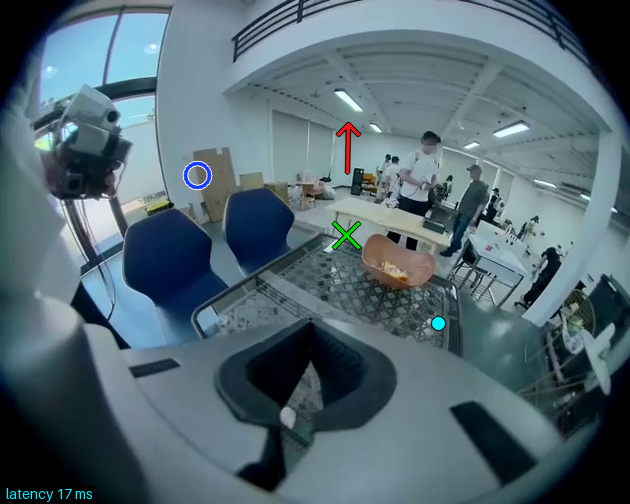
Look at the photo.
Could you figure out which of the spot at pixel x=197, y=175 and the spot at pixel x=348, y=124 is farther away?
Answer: spot at pixel x=348, y=124
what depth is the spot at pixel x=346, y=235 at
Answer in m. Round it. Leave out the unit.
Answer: 2.5
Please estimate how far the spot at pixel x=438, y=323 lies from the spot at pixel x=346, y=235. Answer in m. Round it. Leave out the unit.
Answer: 2.2
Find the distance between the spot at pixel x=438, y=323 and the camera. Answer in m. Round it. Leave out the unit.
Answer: 0.3
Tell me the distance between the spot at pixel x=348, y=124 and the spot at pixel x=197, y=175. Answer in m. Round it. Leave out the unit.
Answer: 5.6
